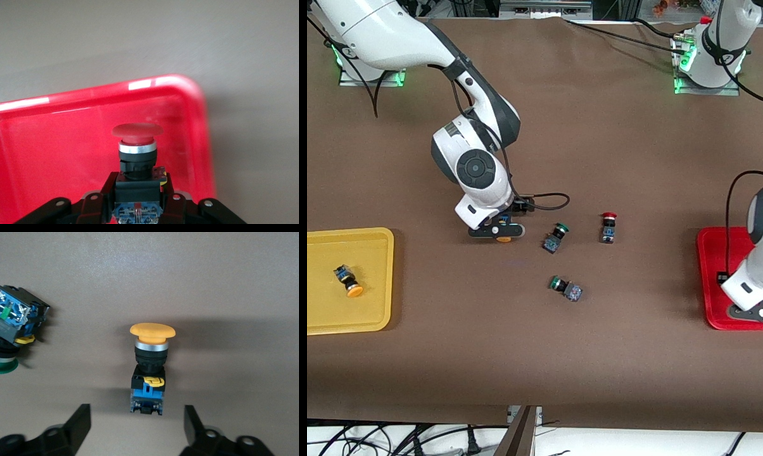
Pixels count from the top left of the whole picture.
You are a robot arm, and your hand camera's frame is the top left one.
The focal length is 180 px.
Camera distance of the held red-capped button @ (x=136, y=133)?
~135 millimetres

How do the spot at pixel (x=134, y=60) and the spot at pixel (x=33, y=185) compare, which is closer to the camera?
the spot at pixel (x=134, y=60)

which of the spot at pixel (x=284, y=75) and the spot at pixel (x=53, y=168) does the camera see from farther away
the spot at pixel (x=53, y=168)

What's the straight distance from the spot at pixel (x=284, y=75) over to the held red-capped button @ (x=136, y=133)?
~183 millimetres

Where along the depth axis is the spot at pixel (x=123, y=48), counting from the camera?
~227 millimetres

